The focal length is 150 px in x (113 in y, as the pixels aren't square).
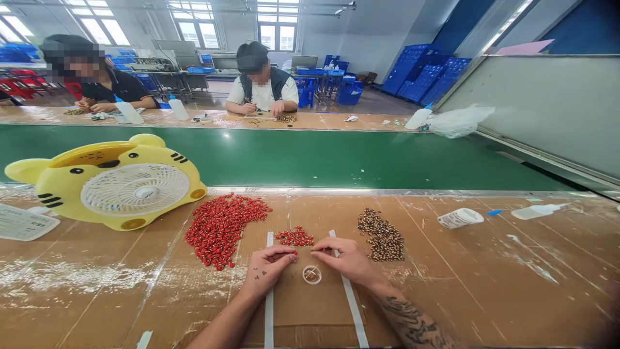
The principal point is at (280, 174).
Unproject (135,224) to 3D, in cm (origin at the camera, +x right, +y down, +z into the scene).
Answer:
(-37.3, 17.2, 39.0)

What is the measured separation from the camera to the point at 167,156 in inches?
13.57

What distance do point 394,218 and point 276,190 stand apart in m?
0.384

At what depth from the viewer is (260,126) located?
1002 millimetres

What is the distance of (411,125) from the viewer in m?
1.044

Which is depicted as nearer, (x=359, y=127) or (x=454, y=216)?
(x=454, y=216)

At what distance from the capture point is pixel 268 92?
1.171 metres

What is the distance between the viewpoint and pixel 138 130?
99.5 cm

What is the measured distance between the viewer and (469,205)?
1.712 ft

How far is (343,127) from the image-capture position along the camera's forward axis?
1011 mm

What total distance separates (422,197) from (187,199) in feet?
2.601

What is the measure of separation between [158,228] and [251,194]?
27.9 cm

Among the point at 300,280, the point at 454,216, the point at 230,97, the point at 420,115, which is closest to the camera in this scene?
the point at 300,280

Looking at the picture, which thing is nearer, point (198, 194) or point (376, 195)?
point (198, 194)

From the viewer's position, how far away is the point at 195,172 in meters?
0.420

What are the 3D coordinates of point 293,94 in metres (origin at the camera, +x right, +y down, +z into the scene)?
(0.100, -0.816, 1.181)

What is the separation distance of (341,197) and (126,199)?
580 millimetres

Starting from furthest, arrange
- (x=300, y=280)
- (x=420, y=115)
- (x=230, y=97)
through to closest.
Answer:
1. (x=230, y=97)
2. (x=420, y=115)
3. (x=300, y=280)

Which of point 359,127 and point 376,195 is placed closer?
point 376,195

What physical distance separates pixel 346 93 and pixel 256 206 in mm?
4353

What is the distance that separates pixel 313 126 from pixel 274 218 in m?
0.849

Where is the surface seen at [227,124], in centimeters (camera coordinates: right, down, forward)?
(-35.0, -42.7, 100.8)

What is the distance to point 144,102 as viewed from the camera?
1.156 meters
